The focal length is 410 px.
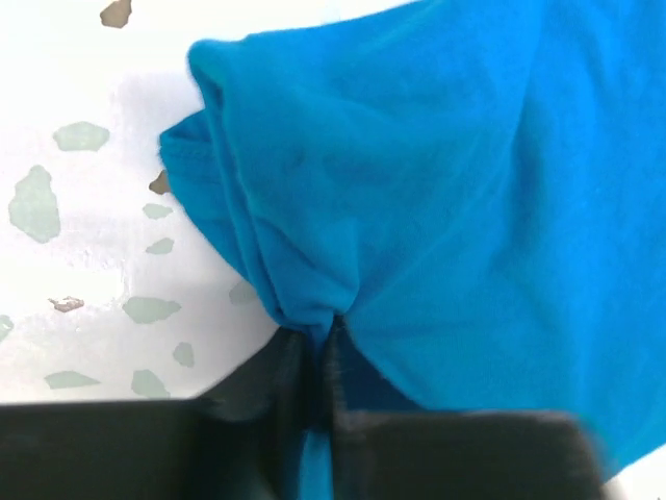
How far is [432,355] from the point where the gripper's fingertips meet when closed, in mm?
47

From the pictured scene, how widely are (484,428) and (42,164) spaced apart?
13.2 cm

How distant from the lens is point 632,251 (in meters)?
0.17

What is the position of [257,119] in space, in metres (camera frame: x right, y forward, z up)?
(-0.022, 0.110, 0.036)

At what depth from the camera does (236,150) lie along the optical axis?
112 millimetres

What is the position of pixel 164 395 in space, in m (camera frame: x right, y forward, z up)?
(-0.062, 0.143, -0.050)

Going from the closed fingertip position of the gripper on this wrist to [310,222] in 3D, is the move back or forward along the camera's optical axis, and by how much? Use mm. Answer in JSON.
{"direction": "back", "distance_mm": 29}

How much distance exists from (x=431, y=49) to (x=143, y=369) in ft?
0.46

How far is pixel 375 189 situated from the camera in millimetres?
125

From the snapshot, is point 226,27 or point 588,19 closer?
point 226,27

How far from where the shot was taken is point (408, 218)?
13.3 cm

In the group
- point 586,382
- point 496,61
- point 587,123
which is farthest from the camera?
point 586,382

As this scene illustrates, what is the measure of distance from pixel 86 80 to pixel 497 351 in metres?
0.17

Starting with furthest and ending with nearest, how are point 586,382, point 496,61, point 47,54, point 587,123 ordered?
point 586,382
point 587,123
point 496,61
point 47,54

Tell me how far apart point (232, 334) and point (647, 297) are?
178 mm

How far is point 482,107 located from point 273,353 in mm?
100

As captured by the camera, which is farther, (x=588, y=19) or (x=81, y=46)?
(x=588, y=19)

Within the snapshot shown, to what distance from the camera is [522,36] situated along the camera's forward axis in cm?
13.4

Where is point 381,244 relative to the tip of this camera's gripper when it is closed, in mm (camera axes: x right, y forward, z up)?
(22, -15, 27)

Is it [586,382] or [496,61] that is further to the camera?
[586,382]

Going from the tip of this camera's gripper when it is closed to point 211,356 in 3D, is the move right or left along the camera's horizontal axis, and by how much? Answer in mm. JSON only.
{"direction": "left", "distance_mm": 38}

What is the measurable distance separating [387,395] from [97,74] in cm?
11.5

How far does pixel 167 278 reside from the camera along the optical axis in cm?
13.3

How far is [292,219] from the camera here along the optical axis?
0.12 metres

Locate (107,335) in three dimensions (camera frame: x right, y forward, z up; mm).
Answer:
(-76, 132, -27)

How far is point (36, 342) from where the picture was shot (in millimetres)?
126

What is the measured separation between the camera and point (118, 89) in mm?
115
